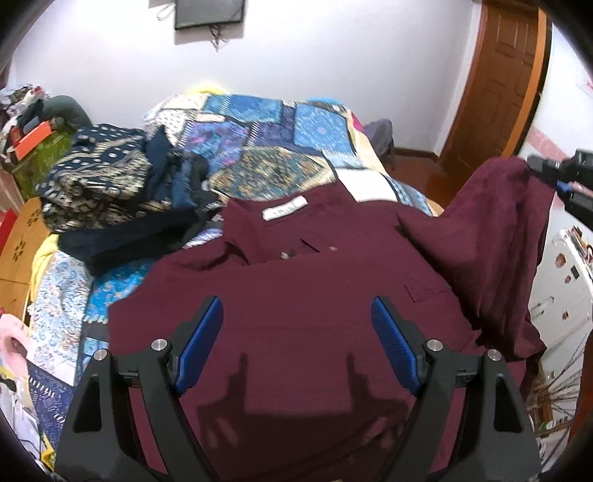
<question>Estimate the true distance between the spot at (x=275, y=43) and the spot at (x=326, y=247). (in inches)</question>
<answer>About 55.5 inches, straight-line.</answer>
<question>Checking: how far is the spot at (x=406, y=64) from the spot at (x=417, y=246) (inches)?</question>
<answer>About 70.8 inches.</answer>
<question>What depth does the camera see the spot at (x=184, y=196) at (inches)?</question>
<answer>I'd estimate 11.7 inches.</answer>
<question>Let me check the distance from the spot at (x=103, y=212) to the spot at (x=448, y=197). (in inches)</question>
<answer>The distance is about 79.3 inches.</answer>
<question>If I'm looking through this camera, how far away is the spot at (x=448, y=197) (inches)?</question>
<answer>Roughly 60.7 inches.</answer>
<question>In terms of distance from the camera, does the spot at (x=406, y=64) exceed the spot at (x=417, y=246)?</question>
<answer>Yes</answer>
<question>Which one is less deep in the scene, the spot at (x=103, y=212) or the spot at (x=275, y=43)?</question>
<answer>It looks like the spot at (x=103, y=212) is nearer.</answer>
